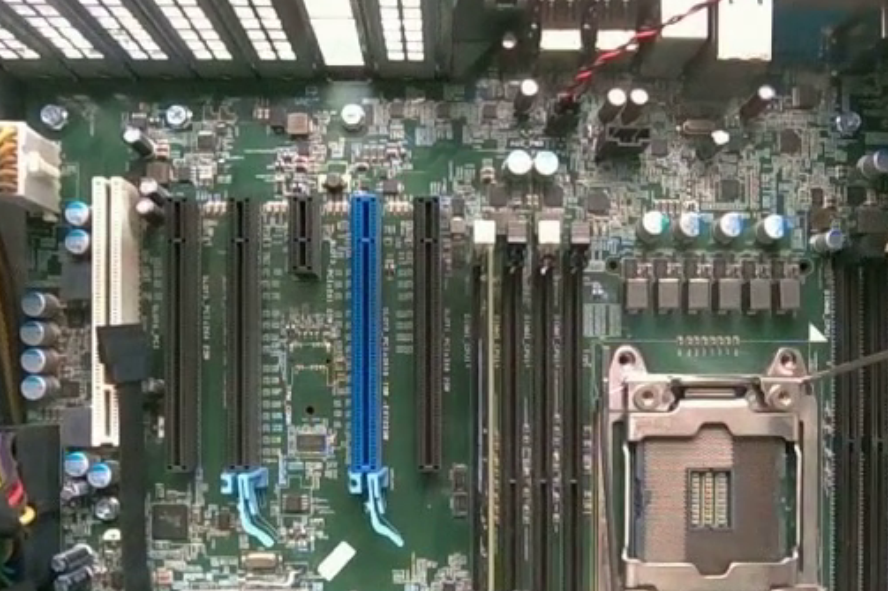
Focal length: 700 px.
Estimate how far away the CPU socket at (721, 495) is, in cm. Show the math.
True size ≈ 7.8 cm
Edge pixels: (596, 497), (820, 495)
Size in the image = √((820 - 596)² + (497 - 495)²) = 224 px
Depth = focal length · true size / size in the image = 700 · 7.8 / 224 = 24.4 cm
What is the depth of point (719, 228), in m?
0.23
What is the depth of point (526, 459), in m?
0.23
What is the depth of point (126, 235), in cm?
22.3
